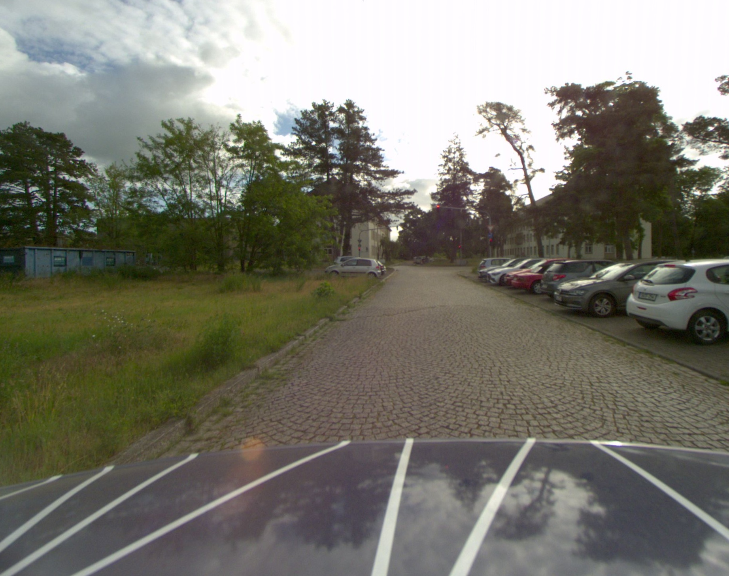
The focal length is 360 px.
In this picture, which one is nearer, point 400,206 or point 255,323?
point 255,323

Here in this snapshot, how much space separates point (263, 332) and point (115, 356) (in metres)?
2.51

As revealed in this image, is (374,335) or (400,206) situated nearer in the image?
(374,335)

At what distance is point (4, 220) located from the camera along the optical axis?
44.6 m

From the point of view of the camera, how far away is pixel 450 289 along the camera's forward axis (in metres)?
18.2

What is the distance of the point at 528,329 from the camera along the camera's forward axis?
8.25 meters

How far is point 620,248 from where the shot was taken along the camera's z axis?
32569mm

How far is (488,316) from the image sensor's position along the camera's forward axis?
32.9 feet

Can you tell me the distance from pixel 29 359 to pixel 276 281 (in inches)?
576

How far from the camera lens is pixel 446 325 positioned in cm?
880

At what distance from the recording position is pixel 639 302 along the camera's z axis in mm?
6697

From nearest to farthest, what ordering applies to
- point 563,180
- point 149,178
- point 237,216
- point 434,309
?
point 434,309 < point 237,216 < point 149,178 < point 563,180

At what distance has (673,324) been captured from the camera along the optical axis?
572cm

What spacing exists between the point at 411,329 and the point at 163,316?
6.58 meters

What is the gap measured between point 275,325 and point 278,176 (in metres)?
17.9

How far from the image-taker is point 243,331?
788 cm

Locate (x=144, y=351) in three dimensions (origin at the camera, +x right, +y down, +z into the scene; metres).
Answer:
(-3.07, 0.88, 5.72)

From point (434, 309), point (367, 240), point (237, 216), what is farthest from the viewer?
point (367, 240)

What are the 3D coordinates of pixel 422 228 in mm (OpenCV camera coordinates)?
(13396, -13205, 77987)

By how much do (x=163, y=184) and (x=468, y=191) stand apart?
161 feet

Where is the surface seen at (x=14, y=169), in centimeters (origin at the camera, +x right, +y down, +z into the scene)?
(-4424, -1555, 5157)

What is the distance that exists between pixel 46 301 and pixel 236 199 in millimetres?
14923

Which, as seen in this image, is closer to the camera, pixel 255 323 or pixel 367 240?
pixel 255 323
